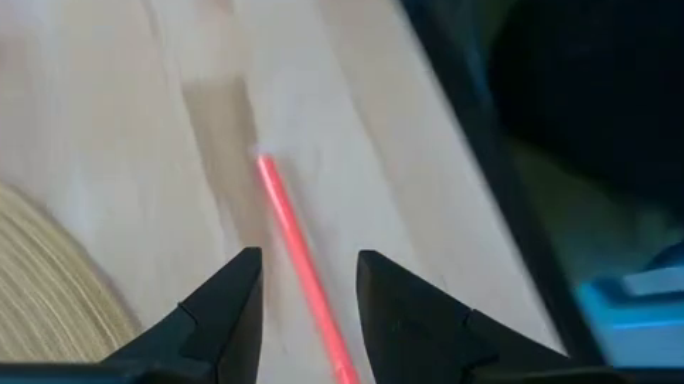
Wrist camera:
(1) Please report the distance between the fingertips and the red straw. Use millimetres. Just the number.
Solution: 105
